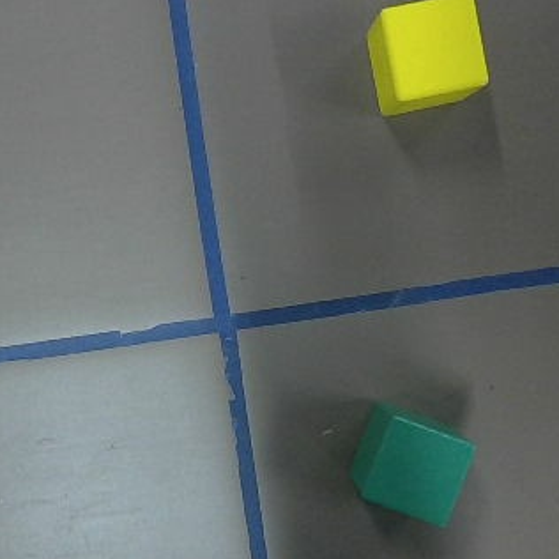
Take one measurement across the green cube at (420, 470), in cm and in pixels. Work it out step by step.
Physical size ≈ 6.1 cm
Endpoints: (358, 446), (462, 486)
Size in the image = sqrt((462 - 358)^2 + (486 - 446)^2) = 111 px
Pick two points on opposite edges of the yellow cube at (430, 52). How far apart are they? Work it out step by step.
Physical size ≈ 6.2 cm
Endpoints: (371, 65), (483, 42)
Size in the image = sqrt((483 - 371)^2 + (65 - 42)^2) = 114 px
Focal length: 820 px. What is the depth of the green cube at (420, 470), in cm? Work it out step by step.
Depth = focal length * physical size / size in the image = 820 * 6.1 / 111 = 45.1 cm
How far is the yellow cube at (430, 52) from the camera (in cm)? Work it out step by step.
Depth = focal length * physical size / size in the image = 820 * 6.2 / 114 = 44.6 cm
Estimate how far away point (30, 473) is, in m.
0.50
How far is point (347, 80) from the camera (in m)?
0.48
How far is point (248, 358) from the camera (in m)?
0.49
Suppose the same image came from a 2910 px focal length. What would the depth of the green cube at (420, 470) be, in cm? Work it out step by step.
Depth = focal length * physical size / size in the image = 2910 * 6.1 / 111 = 159.9 cm
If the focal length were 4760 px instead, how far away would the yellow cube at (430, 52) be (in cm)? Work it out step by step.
Depth = focal length * physical size / size in the image = 4760 * 6.2 / 114 = 258.9 cm
